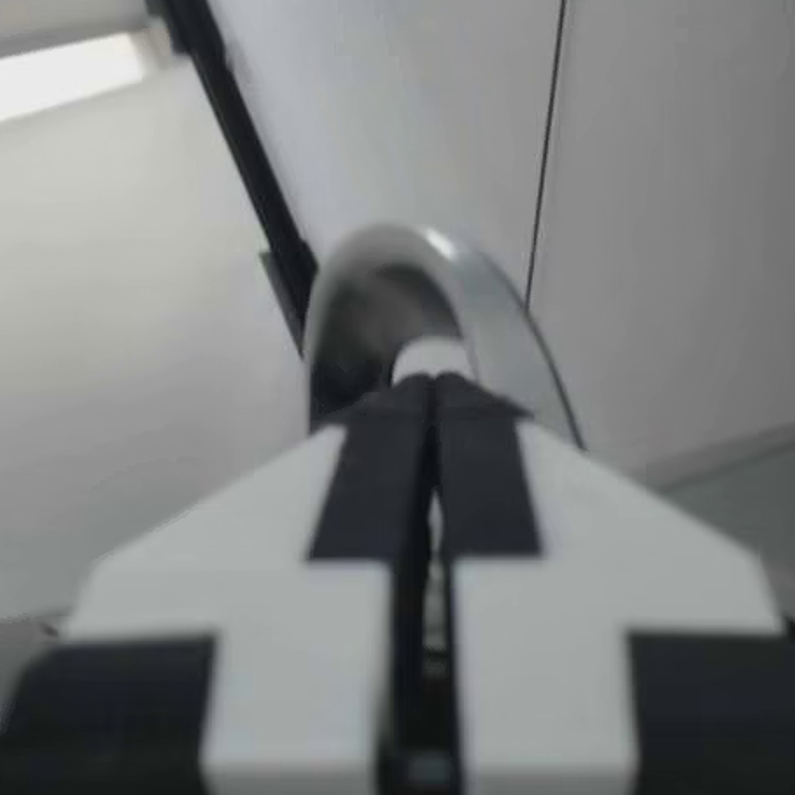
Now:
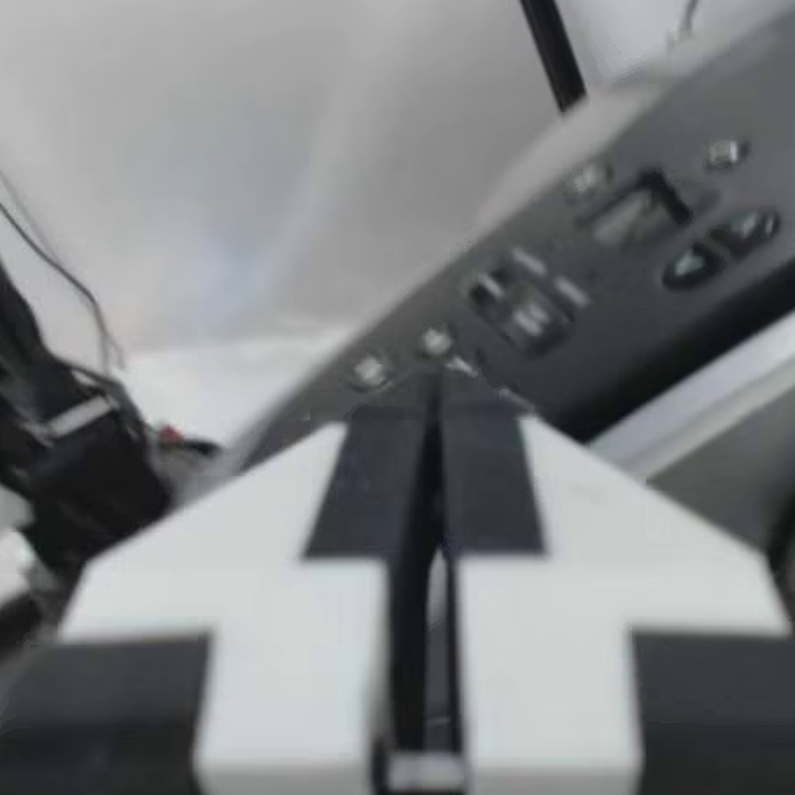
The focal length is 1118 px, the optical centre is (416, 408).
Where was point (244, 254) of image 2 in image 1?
hidden
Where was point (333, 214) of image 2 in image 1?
hidden
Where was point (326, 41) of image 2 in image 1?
[174, 506]
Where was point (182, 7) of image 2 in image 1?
[33, 475]
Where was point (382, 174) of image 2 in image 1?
hidden
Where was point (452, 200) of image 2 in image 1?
hidden
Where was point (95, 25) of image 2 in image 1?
out of view
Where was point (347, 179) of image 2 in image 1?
hidden
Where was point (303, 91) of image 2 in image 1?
hidden
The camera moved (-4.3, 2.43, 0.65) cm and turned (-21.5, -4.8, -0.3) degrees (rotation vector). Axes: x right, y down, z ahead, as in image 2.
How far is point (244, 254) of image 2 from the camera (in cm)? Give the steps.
Same point in image 1: hidden, so can't triangulate
Depth ≈ 88.9 cm
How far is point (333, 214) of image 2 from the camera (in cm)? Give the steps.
Same point in image 1: hidden, so can't triangulate
Depth ≈ 86.8 cm
